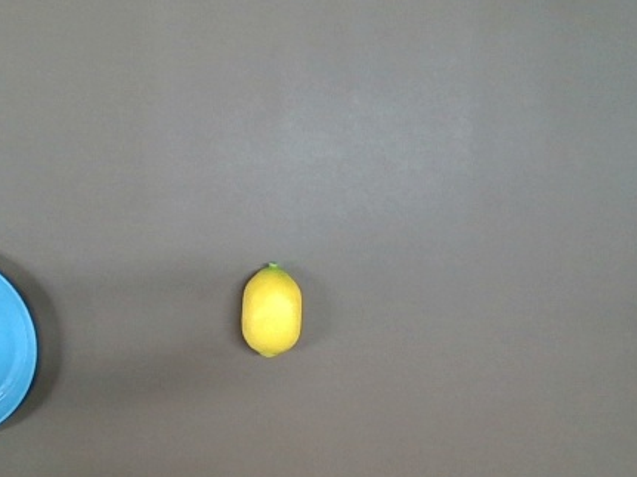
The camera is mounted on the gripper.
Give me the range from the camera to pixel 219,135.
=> approximately 58.0 cm
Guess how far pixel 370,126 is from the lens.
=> approximately 59.6 cm
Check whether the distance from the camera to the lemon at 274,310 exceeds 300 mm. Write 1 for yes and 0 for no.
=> 1
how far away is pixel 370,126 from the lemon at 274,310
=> approximately 21.4 cm
